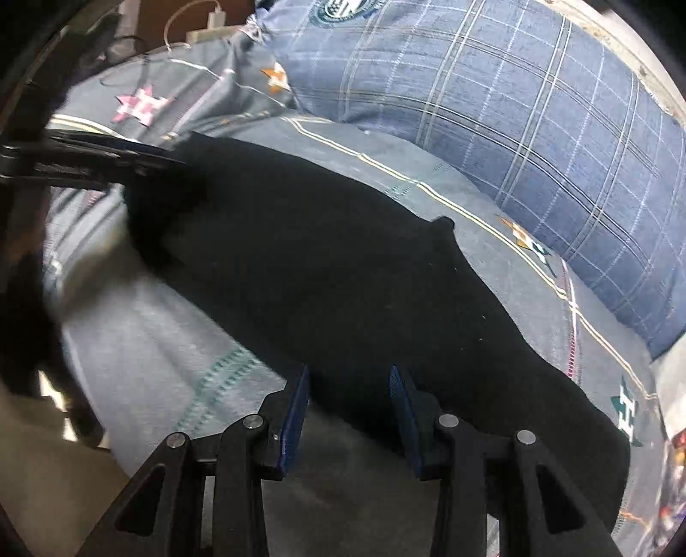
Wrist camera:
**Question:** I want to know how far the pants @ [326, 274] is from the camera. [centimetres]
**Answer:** About 14.2 cm.

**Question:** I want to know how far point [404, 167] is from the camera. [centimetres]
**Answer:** About 29.2 cm.

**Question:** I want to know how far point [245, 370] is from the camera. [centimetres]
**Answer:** About 12.9 cm.

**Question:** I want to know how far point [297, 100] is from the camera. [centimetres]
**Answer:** About 40.3 cm.

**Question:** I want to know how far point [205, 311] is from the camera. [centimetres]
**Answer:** About 14.3 cm.

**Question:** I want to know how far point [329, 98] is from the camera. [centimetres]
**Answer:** About 37.6 cm.

